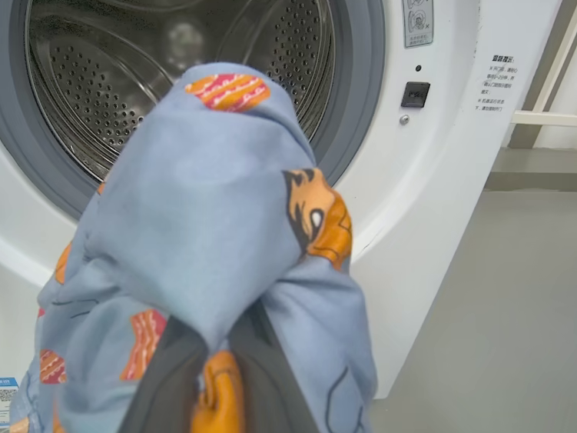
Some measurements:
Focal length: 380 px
In this picture, how far from the camera is the spot at pixel column 543, row 413, in centimeters? Roughly is fine. Number only.
Answer:
60
How far does the spot at pixel column 411, row 44 lie from the point of view of this shot, in centimeters? Roughly is fine. Number only.
Answer:
32
What distance is the spot at pixel column 180, row 310 from the camera at, in centimeters? Roughly is fine. Number only.
Answer:
7
Distance from camera: which is greater, the spot at pixel column 465, row 100 or the spot at pixel column 502, row 312?
Answer:
spot at pixel column 502, row 312
